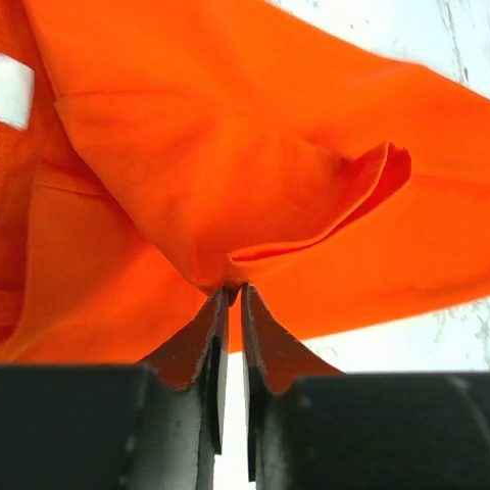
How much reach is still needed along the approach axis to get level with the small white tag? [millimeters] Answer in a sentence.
The remaining forward travel before the fingers are even with the small white tag is 79 millimeters.
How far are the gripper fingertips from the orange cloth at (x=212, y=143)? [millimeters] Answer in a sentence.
The orange cloth sits 93 millimeters from the gripper's fingertips.
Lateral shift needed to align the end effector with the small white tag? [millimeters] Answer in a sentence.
Centering the tool tip on the small white tag calls for a sideways translation of 94 millimeters left.
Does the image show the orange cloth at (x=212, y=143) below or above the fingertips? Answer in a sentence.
The orange cloth at (x=212, y=143) appears above the fingertips in the image.
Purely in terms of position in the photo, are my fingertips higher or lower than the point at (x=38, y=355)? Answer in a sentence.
In the photo, the fingertips appear higher than the point at (x=38, y=355).
